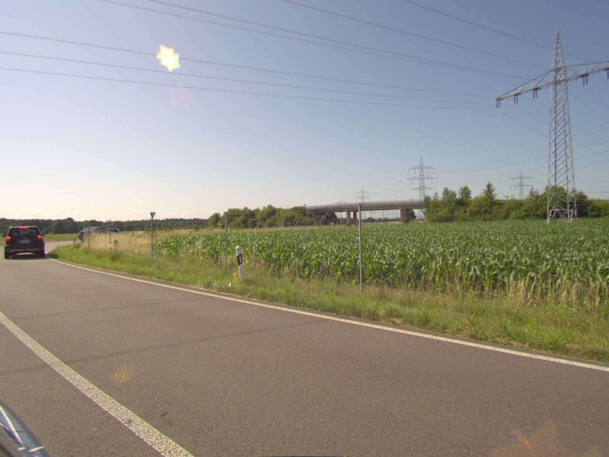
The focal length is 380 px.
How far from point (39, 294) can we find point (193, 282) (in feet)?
11.8

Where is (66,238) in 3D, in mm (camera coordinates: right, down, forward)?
(-27509, 1098, 43978)

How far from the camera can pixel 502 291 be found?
9173 millimetres

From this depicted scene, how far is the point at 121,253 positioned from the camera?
17.0 m

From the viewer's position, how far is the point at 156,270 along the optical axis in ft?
45.6

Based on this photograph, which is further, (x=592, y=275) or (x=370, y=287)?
(x=370, y=287)

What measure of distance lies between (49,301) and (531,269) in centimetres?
1134

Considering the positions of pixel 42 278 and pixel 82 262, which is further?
pixel 82 262

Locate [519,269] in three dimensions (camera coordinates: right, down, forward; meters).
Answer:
(5.96, 1.09, 10.48)

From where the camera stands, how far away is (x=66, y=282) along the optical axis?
11604mm

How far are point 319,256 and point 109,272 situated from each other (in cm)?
787

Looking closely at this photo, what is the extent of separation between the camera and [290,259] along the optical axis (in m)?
14.9

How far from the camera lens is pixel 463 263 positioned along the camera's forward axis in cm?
1100

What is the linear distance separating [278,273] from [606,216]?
299ft

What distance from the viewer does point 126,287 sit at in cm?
1032

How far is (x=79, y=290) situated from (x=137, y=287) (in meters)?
1.38

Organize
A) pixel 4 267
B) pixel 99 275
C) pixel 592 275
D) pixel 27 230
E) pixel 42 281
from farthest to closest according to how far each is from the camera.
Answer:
pixel 27 230, pixel 4 267, pixel 99 275, pixel 42 281, pixel 592 275

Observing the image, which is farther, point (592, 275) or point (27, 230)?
point (27, 230)

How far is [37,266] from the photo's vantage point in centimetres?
1718

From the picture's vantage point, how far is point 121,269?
13.8 metres

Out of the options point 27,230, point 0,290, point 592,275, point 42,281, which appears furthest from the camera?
point 27,230

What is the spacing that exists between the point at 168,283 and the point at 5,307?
3.83 m

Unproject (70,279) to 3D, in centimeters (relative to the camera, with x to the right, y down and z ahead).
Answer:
(-736, 157, 1200)
